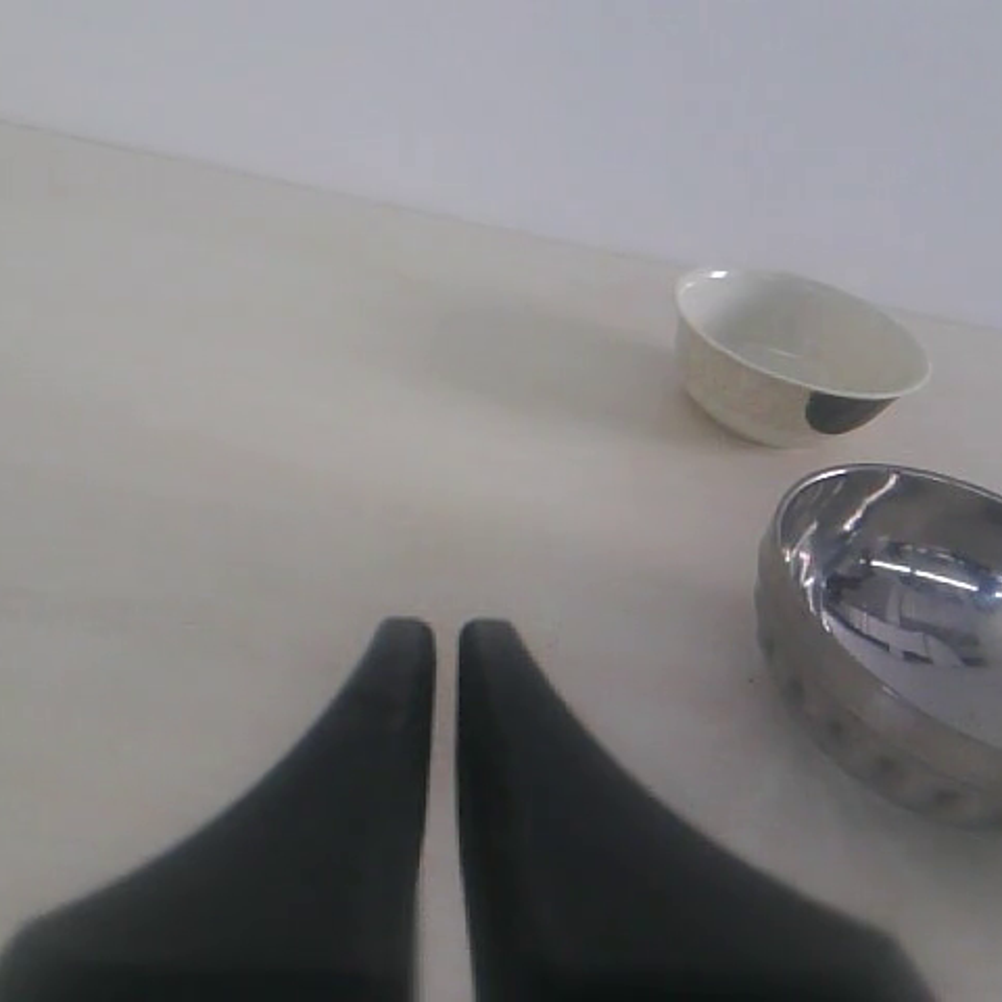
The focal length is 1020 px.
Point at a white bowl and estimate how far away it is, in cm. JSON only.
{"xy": [800, 360], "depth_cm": 54.1}
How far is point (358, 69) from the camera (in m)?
0.62
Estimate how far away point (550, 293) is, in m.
0.60
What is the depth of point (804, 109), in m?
0.61
